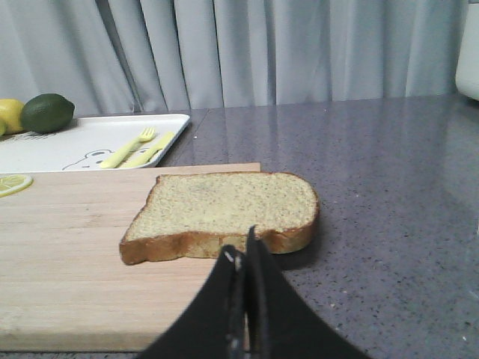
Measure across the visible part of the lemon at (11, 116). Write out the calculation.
Physical size ≈ 6.0 cm
Opposite edges: (11, 99), (11, 133)
Size in pixels = 133 − 99 = 34 px
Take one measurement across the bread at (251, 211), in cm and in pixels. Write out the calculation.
Physical size ≈ 14.1 cm
Opposite edges: (132, 220), (318, 207)
Size in pixels = √((318 − 132)² + (220 − 207)²) = 186 px
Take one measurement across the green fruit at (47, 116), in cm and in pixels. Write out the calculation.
Physical size ≈ 6.6 cm
Opposite edges: (47, 93), (47, 132)
Size in pixels = 132 − 93 = 39 px
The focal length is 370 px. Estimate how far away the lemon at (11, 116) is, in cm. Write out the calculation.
Distance = focal length × physical size / size in pixels = 370 × 6.0 / 34 = 65.3 cm
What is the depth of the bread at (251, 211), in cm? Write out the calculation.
Distance = focal length × physical size / size in pixels = 370 × 14.1 / 186 = 28.0 cm
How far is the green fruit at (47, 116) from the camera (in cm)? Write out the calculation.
Distance = focal length × physical size / size in pixels = 370 × 6.6 / 39 = 62.6 cm
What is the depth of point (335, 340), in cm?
6.5
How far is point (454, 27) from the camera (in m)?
0.66
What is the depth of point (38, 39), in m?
0.73
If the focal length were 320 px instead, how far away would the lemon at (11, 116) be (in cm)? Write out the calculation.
Distance = focal length × physical size / size in pixels = 320 × 6.0 / 34 = 56.5 cm
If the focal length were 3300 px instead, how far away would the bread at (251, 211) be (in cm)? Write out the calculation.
Distance = focal length × physical size / size in pixels = 3300 × 14.1 / 186 = 250.2 cm
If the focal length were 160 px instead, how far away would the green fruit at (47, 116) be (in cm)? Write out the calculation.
Distance = focal length × physical size / size in pixels = 160 × 6.6 / 39 = 27.1 cm
